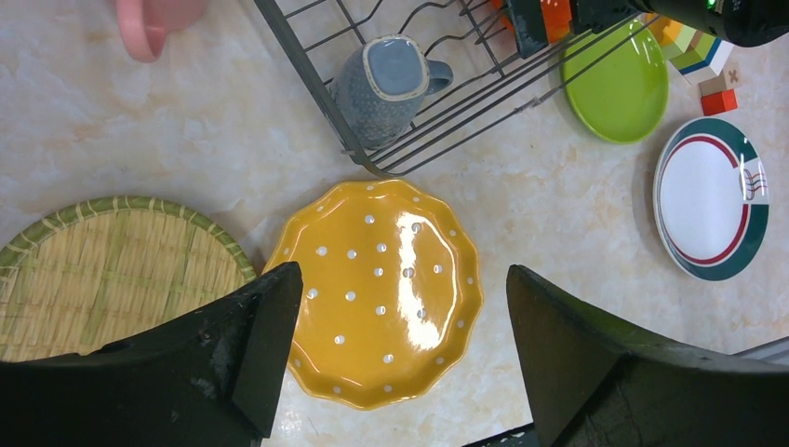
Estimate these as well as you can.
Before grasping the dotted yellow plate at 379,244, should you move the gripper right?
[A] Yes [B] No
Answer: [B] No
From the fingertips, how far forward (along the gripper axis) is the grey mug?
[A] 15.1 cm [B] 24.6 cm [C] 9.3 cm
Answer: [A] 15.1 cm
what sideways move puts the gripper in line with the grey mug? Report lengths in centimetres.
Answer: 0.9 cm left
